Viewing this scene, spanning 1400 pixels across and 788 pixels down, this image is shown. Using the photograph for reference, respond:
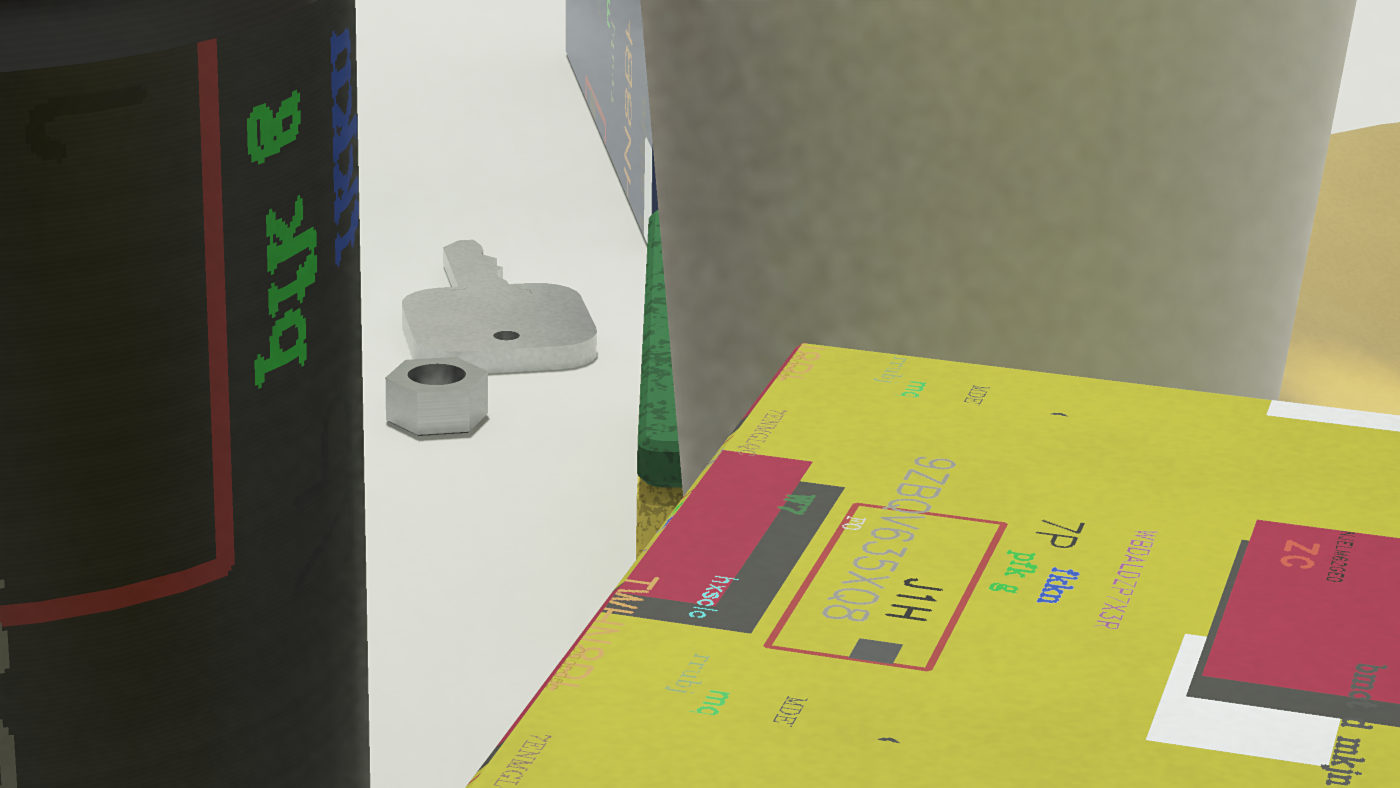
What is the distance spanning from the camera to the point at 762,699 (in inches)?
8.39

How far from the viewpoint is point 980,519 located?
0.786 ft

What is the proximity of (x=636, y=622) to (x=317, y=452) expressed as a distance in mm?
84

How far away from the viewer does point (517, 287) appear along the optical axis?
53.3 centimetres

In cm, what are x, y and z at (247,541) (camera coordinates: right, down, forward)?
(-3.9, 1.3, 29.5)

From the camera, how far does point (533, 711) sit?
8.31 inches

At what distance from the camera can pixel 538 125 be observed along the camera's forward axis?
2.046ft

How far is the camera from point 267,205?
287mm

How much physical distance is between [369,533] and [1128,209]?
0.168 metres

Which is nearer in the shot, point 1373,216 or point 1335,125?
point 1373,216

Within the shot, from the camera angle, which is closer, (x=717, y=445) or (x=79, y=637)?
(x=79, y=637)

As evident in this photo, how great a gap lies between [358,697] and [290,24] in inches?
2.71

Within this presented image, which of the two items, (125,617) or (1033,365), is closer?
(125,617)

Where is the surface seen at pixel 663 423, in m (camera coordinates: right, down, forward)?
(-0.004, 0.004, 0.411)

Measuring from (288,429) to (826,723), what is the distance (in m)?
0.097

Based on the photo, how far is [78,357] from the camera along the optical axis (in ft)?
0.911

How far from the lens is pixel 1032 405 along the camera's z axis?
0.259 m
